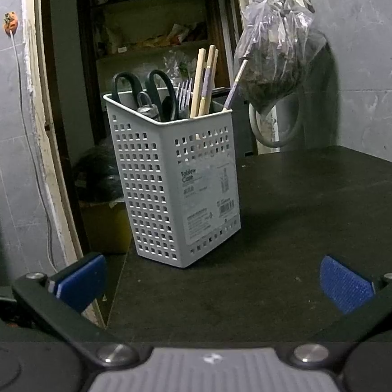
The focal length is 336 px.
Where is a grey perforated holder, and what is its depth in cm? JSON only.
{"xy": [180, 187], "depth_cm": 31.8}
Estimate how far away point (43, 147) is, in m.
1.01
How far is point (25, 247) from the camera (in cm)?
106.5
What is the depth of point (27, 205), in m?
1.03
